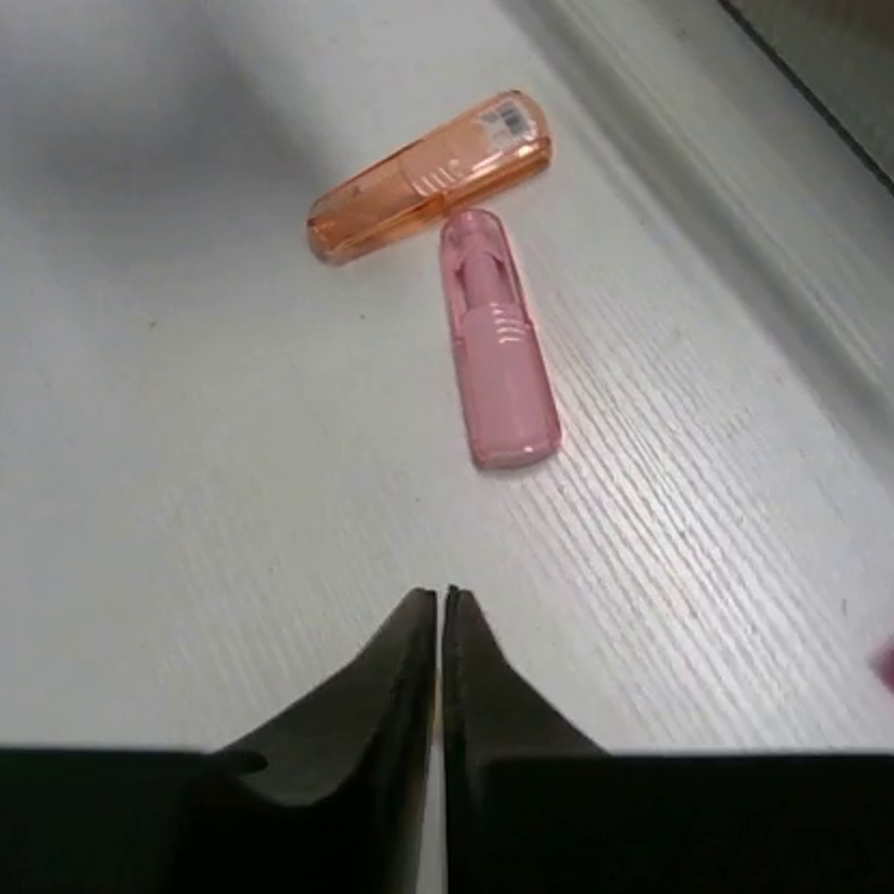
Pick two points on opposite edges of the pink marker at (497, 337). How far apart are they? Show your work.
Real span: about 2.4 cm
Endpoints: (456, 347), (532, 330)
Span in the image = sqrt((532 - 456)^2 + (347 - 330)^2) = 78 px
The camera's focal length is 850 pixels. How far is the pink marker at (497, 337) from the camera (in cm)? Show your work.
Distance = focal length * real span / span in the image = 850 * 2.4 / 78 = 26.2 cm
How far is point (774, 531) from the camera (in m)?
0.246
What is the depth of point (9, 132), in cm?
30.7
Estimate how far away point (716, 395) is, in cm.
25.7
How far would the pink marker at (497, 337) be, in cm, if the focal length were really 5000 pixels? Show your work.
Distance = focal length * real span / span in the image = 5000 * 2.4 / 78 = 153.8 cm
